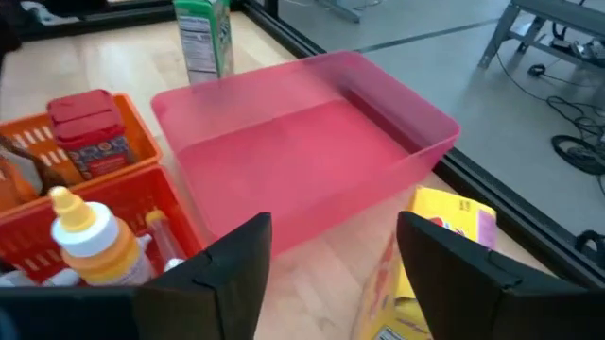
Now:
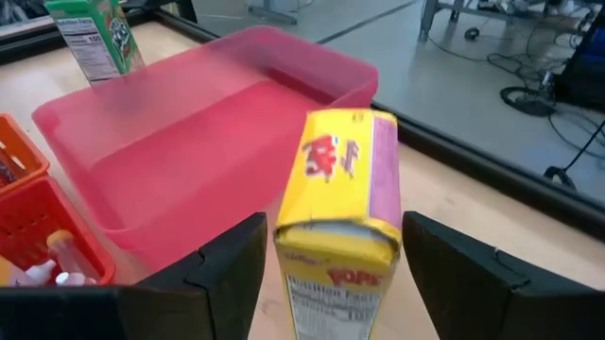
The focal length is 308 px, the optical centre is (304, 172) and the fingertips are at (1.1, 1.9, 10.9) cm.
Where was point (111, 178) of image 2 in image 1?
[199, 165]
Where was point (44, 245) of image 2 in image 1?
[144, 220]
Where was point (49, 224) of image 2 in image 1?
[151, 204]
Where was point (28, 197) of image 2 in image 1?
[143, 180]
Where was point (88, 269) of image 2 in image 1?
[179, 252]
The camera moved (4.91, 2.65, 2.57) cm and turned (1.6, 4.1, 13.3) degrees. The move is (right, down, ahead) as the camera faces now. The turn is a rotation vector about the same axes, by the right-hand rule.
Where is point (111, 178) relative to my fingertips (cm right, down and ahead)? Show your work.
Match in image 1: (199, 165)
Lens distortion: small
Corrected for the turn = (199, 165) rotated by (-1.6, -4.1, -13.3) degrees = (176, 201)
Parallax in x = 176 - 111 = 65 px
Pixels from centre = 176 - 304 = -128 px
Depth = (focal length * move right - pixels from centre * move ahead) / parallax = (308 * 4.91 - (-128) * 2.57) / 65 = (1512.28 - (-328.96)) / 65 = 1841.24 / 65 = 28.3 cm
Right of the camera: about -18.0 cm
Down from the camera: about 0.6 cm
From the fingertips = (right, down, depth) - fingertips = (-18.0, 0.6, 28.3) - (1.1, 1.9, 10.9) = (-19.1, -1.3, 17.4) cm
Between the fingers? no
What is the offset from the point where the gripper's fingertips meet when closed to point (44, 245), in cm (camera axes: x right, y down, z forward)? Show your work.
Match in image 1: (144, 220)
Lens distortion: small
Corrected for the turn = (144, 220) rotated by (-1.6, -4.1, -13.3) degrees = (131, 271)
Parallax in x = 131 - 44 = 87 px
Pixels from centre = 131 - 304 = -173 px
Depth = (focal length * move right - pixels from centre * move ahead) / parallax = (308 * 4.91 - (-173) * 2.57) / 87 = (1512.28 - (-444.61)) / 87 = 1956.89 / 87 = 22.5 cm
Right of the camera: about -19.3 cm
Down from the camera: about 5.4 cm
From the fingertips = (right, down, depth) - fingertips = (-19.3, 5.4, 22.5) - (1.1, 1.9, 10.9) = (-20.4, 3.5, 11.6) cm
Between the fingers? no
